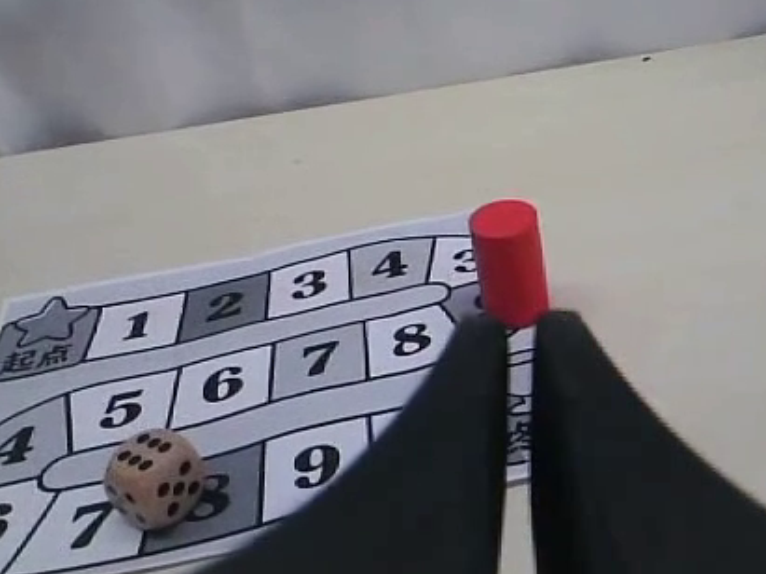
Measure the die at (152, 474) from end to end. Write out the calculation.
True size ~ 4.0 cm
Opposite edges: (121, 443), (190, 513)
Size in pixels = sqrt((190 - 121)**2 + (513 - 443)**2) = 98 px
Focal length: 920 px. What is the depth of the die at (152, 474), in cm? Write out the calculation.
Depth = focal length * true size / size in pixels = 920 * 4.0 / 98 = 37.6 cm
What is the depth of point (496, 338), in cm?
10.8
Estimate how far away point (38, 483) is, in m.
0.40
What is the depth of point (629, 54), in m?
0.74
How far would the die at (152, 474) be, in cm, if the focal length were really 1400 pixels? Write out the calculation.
Depth = focal length * true size / size in pixels = 1400 * 4.0 / 98 = 57.1 cm
